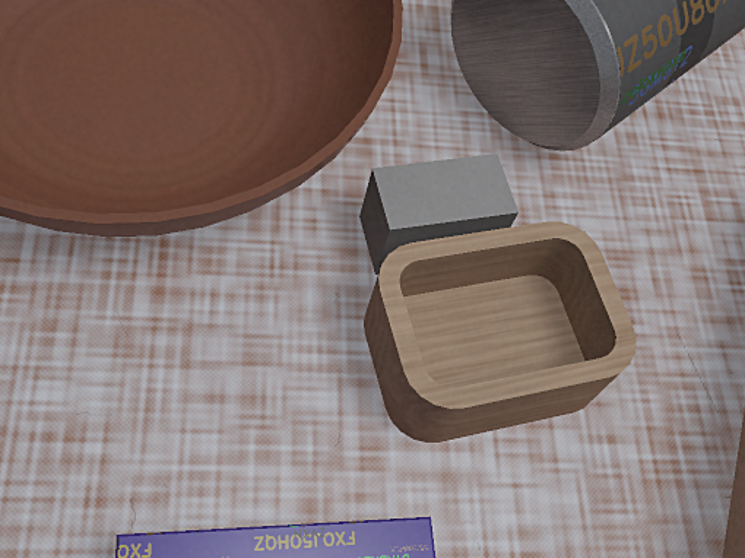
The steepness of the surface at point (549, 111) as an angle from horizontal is 90 deg.
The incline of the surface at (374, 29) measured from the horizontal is 64 deg.
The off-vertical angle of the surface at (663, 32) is 37 deg.
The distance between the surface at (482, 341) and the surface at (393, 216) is 4.9 cm.
